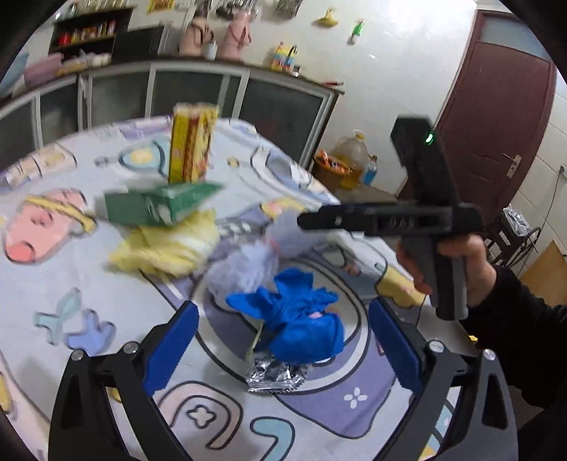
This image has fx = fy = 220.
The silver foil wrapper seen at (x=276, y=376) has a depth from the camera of 13 cm.
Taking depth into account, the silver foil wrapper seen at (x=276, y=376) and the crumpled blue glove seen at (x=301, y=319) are 5 cm apart.
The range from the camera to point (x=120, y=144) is 31 cm.
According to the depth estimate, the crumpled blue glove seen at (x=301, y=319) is 13 cm from the camera.
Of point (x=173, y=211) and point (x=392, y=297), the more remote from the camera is point (x=392, y=297).
